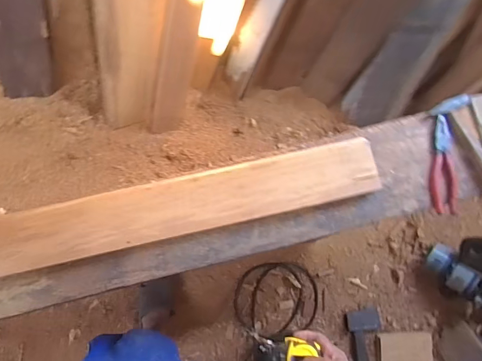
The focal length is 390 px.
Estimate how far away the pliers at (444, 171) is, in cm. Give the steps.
Edges: (442, 114), (442, 214)
Real size across the line of sight ≈ 19.9 cm
Size in pixels = 214 - 114 = 100 px
Depth = focal length × real size / size in pixels = 390 × 19.9 / 100 = 77.6 cm
